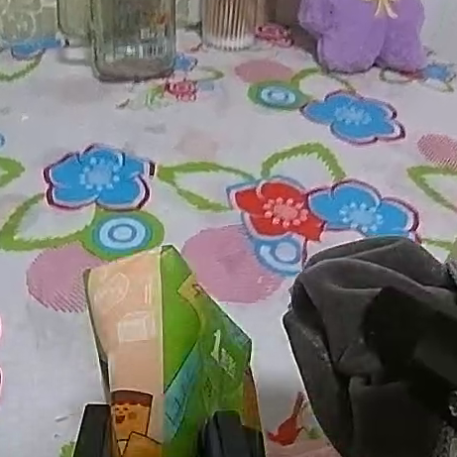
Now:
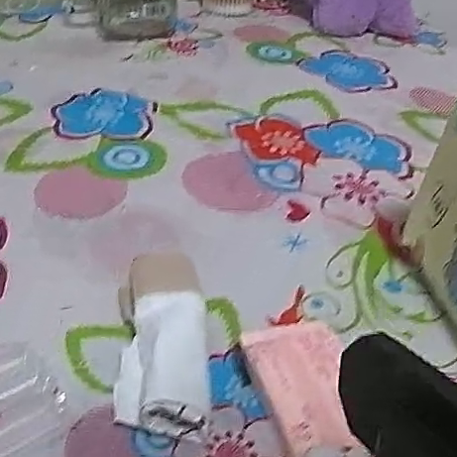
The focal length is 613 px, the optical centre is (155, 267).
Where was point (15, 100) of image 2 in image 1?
[7, 158]
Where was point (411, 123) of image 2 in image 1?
[420, 182]
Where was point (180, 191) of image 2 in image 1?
hidden
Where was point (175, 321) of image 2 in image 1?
hidden
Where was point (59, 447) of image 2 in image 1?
out of view
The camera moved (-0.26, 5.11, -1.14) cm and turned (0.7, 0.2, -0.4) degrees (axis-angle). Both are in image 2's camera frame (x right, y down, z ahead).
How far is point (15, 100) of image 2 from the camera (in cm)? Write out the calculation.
Same point in image 1: (7, 158)
Lens distortion: too large to triangulate
Depth ≈ 43.7 cm
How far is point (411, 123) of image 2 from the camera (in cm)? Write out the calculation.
Same point in image 1: (420, 182)
Lens distortion: too large to triangulate
Depth ≈ 41.0 cm
